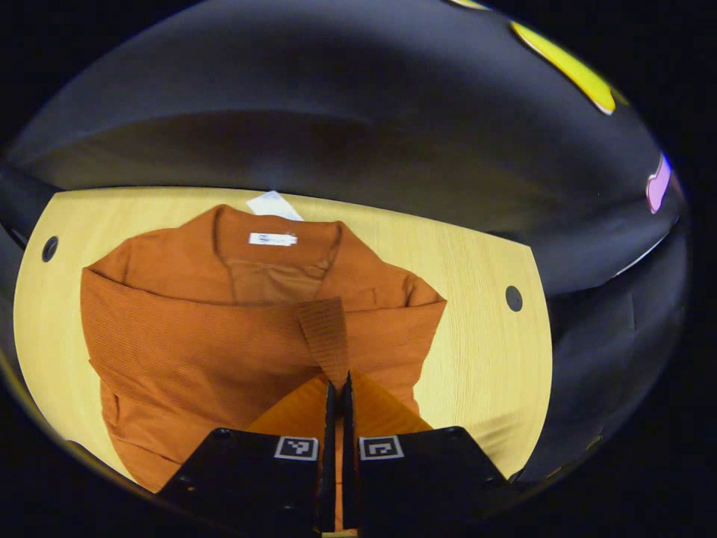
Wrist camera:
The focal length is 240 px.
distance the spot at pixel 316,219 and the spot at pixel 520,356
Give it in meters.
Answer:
0.431
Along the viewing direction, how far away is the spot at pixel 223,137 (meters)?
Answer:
0.168
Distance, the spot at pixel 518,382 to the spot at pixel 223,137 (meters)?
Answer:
0.574
